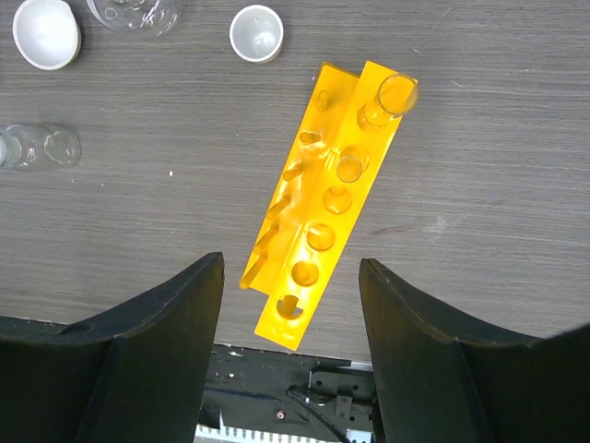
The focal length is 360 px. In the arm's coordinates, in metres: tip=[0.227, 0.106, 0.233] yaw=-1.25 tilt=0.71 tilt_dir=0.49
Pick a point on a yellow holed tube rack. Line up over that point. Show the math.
Yellow holed tube rack: at (353, 114)
Going straight down, the gripper lands at: (315, 216)
Offset right in the image ≈ 0.026 m
Offset up in the image ≈ 0.075 m
Image right, in the arm's axes = (cos(yaw), sin(yaw)) = (cos(-1.25), sin(-1.25)) = (0.315, -0.949)
Image up, in the arm's axes = (-sin(yaw), cos(yaw)) = (0.949, 0.315)
Move = offset right × image right + offset up × image up = 0.026 × (0.315, -0.949) + 0.075 × (0.949, 0.315) = (0.079, -0.001) m
Goal = tip + move = (0.227, 0.106) + (0.079, -0.001) = (0.306, 0.105) m
Length of the move = √(0.079² + (-0.001)²) = 0.079 m
Lined up before moving (within 0.02 m)? 0.079 ≥ 0.02, so no
